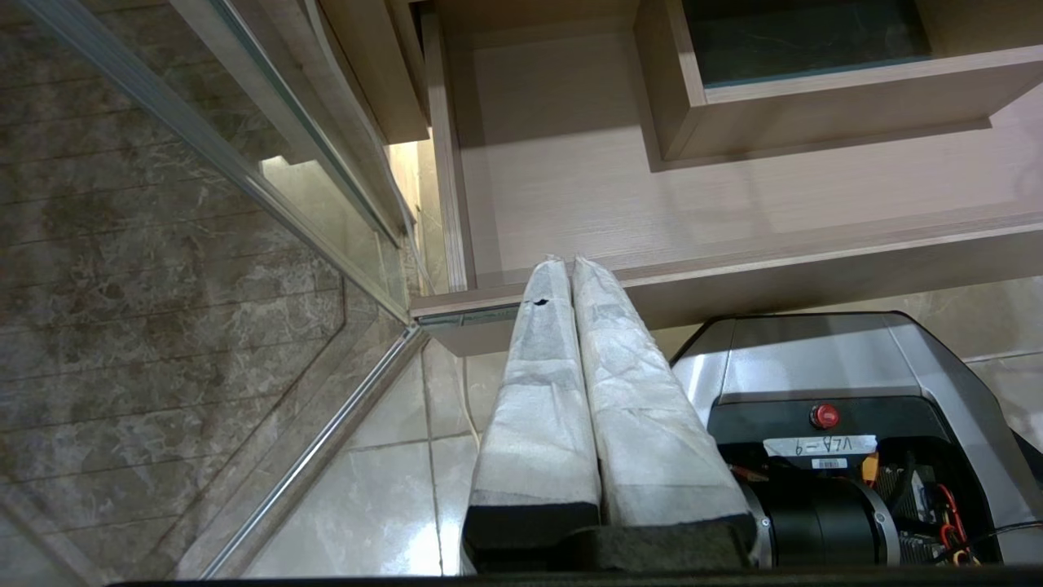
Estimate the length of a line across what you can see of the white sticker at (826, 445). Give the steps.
Real size: about 12.1 cm
Opposite edges: (765, 448), (876, 443)
Size in pixels = sqrt((876 - 765)^2 + (448 - 443)^2) = 111 px
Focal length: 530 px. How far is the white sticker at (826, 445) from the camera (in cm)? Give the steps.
Distance from the camera = focal length * real size / size in pixels = 530 * 12.1 / 111 = 57.8 cm
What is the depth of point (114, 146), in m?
0.903
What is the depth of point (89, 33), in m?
0.223
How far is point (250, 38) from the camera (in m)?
0.379
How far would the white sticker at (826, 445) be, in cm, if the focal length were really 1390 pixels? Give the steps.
Distance from the camera = focal length * real size / size in pixels = 1390 * 12.1 / 111 = 151.5 cm
